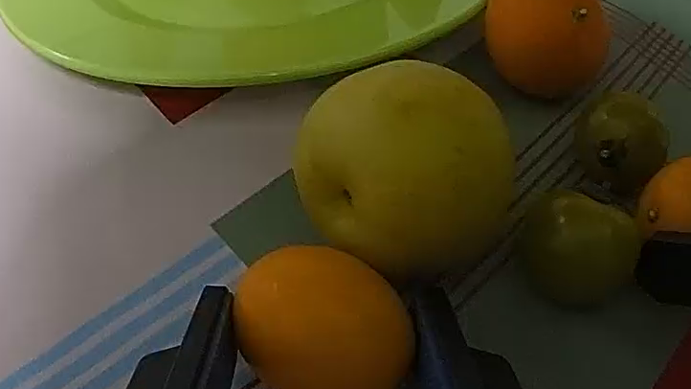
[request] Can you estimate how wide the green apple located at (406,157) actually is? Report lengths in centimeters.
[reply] Around 4.7 cm, I'd say.
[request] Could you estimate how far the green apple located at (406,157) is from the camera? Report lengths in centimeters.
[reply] Estimated at 11.3 cm.
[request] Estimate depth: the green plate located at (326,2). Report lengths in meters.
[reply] 0.208 m.
